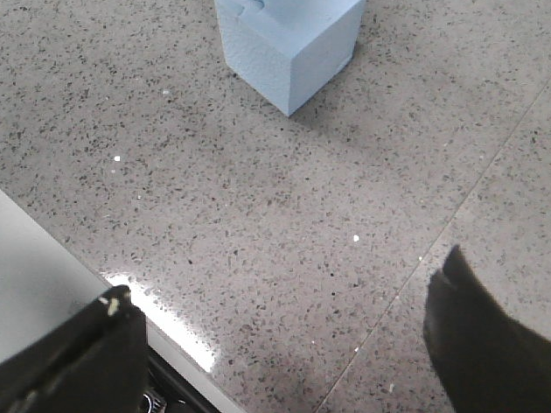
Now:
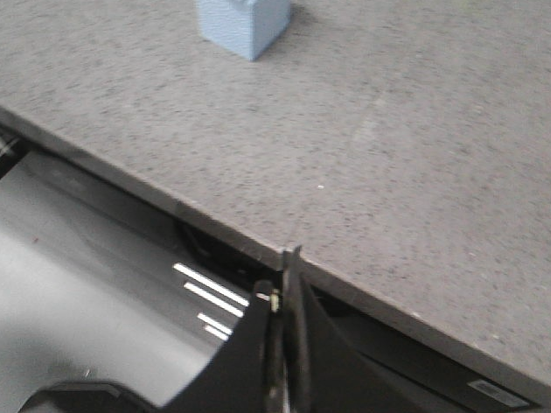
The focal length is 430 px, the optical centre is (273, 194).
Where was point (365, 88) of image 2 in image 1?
[444, 189]
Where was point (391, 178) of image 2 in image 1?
hidden
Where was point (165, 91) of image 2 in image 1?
[167, 154]
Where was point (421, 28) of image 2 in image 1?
[540, 90]
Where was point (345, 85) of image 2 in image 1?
[417, 175]
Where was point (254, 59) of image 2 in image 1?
[292, 116]
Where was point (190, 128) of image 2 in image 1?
[191, 219]
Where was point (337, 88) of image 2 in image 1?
[403, 180]
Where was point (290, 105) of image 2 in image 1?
[334, 199]
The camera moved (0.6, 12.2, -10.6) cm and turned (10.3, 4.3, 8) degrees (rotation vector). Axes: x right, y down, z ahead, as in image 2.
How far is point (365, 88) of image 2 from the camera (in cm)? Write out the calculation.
Same point in image 1: (444, 189)
Lens distortion: small
Corrected for the turn = (444, 189) rotated by (-10.3, -4.3, -8) degrees = (412, 245)
Shift in y = 245 - 88 = 157 px
Pixels from centre = 245 - 194 = 51 px
Depth = (focal length · move down - pixels from centre · move ahead) / shift = (430 · 12.2 - 51 · (-10.6)) / 157 = (5246 - (-540.6)) / 157 = 5786.6 / 157 = 36.9 cm
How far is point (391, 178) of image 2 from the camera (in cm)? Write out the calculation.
Same point in image 1: hidden, so can't triangulate
Estimated depth ≈ 33.0 cm
